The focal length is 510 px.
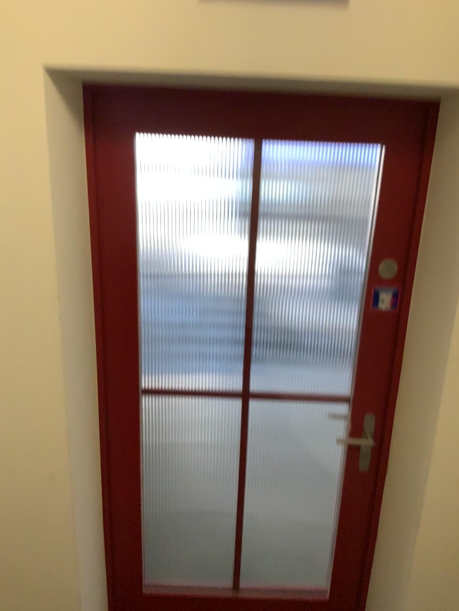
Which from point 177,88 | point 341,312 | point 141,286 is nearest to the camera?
point 177,88

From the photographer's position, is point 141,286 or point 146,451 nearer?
point 141,286

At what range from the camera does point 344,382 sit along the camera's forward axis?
2908 mm

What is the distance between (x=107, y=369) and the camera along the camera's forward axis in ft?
5.77

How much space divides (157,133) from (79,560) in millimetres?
1338

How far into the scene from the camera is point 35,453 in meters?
1.48

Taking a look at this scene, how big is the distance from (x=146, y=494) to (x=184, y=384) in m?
1.44

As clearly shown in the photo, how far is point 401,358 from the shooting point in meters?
1.73

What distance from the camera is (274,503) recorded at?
2.82m

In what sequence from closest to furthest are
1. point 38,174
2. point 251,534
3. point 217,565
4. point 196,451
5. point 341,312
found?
point 38,174 → point 217,565 → point 251,534 → point 341,312 → point 196,451

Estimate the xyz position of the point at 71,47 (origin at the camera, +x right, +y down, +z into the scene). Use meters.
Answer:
(-0.35, -0.57, 1.15)

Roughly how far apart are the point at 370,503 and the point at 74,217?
147cm

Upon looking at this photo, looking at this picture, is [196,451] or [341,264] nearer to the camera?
[341,264]

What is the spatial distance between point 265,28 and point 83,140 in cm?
65

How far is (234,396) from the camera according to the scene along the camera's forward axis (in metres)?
1.90

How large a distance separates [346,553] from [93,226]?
1.55m

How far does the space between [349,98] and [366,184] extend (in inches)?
11.7

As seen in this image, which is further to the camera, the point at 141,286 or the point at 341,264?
the point at 341,264

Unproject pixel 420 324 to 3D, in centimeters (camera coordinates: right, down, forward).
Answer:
(57, 6, 154)

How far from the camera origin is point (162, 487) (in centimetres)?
305

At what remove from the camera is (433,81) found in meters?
1.19

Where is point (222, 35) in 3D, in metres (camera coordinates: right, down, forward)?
(-0.02, -0.60, 1.14)

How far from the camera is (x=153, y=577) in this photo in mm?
2443
